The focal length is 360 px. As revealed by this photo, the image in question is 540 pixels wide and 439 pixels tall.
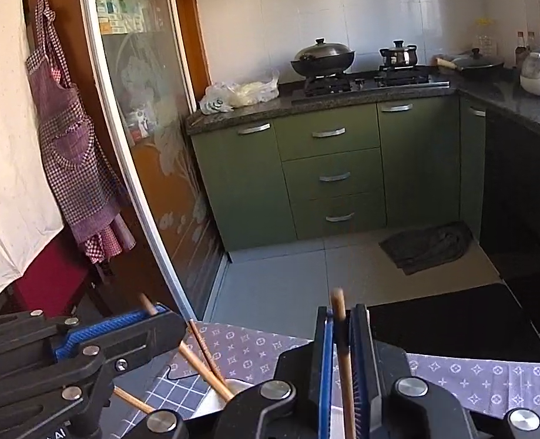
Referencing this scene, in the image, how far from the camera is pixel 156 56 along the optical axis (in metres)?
1.452

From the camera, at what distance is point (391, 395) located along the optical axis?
7.6 centimetres

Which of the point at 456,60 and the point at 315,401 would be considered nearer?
the point at 315,401

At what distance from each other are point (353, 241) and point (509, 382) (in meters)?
1.617

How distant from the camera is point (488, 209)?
1370 mm

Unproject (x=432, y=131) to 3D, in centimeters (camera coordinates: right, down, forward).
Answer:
(75.6, -42.8, 155.6)

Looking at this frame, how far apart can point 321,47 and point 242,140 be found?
0.599 m

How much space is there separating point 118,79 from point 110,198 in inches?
16.76

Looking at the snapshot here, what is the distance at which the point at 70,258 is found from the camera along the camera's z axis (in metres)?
1.340

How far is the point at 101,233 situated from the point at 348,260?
3.895 feet

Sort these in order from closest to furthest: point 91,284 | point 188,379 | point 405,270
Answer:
point 188,379
point 91,284
point 405,270

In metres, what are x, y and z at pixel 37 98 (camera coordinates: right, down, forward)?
(-0.847, -0.424, 1.042)

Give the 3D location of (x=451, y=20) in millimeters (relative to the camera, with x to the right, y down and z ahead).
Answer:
(1024, -1215, 1730)

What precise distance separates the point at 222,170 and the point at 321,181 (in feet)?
1.608

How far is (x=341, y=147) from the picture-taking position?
1.656m

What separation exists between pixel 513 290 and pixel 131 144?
159.1 centimetres

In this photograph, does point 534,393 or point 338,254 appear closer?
point 534,393

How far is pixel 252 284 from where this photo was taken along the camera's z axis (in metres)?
1.837

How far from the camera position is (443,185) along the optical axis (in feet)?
5.566

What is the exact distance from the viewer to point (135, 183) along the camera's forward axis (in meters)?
1.186

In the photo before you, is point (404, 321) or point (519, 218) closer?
point (519, 218)

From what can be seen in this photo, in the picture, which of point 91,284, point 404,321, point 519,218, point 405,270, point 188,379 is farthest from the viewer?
point 405,270

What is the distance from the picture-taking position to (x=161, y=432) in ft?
0.220
